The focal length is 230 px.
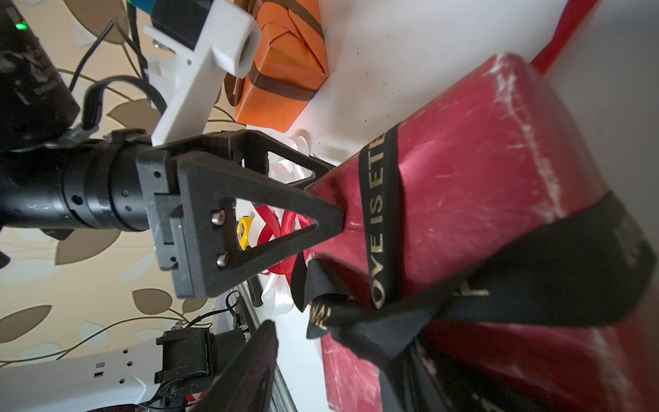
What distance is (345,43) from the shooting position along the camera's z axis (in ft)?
0.81

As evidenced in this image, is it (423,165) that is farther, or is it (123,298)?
(123,298)

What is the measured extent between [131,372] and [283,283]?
0.802ft

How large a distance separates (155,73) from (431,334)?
0.19m

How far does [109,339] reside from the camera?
0.63m

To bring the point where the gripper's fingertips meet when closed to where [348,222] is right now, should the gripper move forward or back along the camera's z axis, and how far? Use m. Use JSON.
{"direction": "forward", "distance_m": 0.030}

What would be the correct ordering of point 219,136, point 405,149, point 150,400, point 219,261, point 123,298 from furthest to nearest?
point 123,298
point 150,400
point 219,136
point 219,261
point 405,149

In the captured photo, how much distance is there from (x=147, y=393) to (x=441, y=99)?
19.09 inches

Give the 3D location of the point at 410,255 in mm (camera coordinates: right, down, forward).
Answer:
(31, 20, 93)

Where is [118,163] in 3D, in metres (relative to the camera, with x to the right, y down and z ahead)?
(-0.133, -0.022, 0.141)

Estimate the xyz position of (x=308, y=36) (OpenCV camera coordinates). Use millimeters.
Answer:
(-31, -178, 267)

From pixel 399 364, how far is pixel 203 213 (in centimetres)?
10.1

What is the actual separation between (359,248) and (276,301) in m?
0.27

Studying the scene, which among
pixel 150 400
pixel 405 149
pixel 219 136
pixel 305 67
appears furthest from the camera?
pixel 150 400

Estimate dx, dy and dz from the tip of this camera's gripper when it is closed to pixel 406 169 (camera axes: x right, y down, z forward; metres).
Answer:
(0.029, -0.063, 0.002)

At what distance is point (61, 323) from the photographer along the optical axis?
566mm

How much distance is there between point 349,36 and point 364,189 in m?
0.20

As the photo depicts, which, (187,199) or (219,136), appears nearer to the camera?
(187,199)

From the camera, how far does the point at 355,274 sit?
11.8 cm

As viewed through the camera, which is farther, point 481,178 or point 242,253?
point 242,253

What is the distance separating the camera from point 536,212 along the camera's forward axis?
0.06 m

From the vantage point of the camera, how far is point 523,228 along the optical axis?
64 mm

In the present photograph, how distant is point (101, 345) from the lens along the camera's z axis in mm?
629

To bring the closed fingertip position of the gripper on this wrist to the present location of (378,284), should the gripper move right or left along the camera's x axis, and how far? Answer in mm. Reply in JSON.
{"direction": "right", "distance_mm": 18}

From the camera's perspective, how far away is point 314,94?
0.29 m

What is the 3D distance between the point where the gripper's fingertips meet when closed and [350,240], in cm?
4.3

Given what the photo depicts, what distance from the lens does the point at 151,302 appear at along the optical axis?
66.3cm
